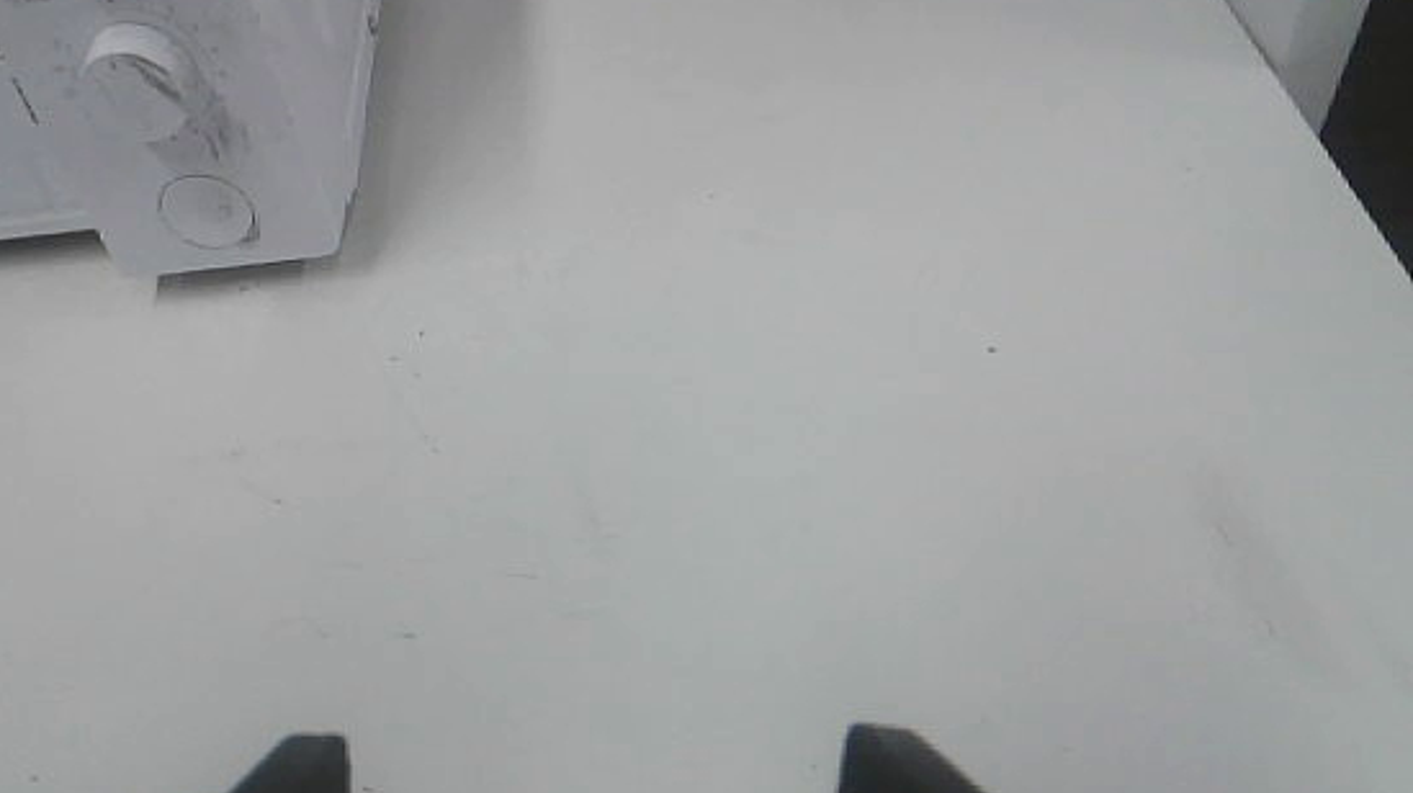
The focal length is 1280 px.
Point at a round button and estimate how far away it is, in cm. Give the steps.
Pixel: (209, 214)
Edge pixels: (160, 212), (253, 212)
Size in pixels = 253 − 160 = 93 px
Real size ≈ 3.6 cm
Depth = focal length × real size ÷ size in pixels = 1280 × 3.6 ÷ 93 = 49.5 cm
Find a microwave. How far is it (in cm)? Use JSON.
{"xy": [135, 81], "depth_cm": 44.0}
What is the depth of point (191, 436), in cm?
49.5
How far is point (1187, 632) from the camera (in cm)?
39.5
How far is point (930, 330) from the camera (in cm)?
48.6
